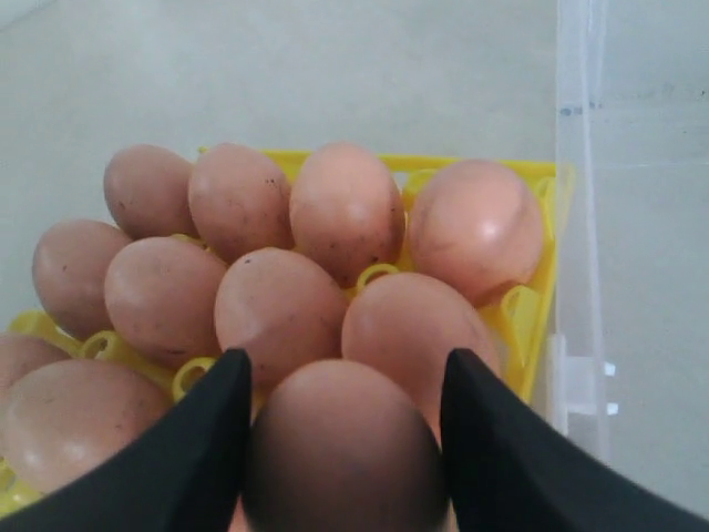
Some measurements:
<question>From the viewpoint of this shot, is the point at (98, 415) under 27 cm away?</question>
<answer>yes</answer>
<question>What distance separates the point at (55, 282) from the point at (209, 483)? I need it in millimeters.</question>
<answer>151</answer>
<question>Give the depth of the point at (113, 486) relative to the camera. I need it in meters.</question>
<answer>0.070</answer>
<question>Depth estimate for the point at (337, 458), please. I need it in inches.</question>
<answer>3.7</answer>
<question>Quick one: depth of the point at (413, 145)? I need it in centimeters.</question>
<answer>29.9</answer>
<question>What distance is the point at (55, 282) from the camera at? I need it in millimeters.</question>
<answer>207</answer>
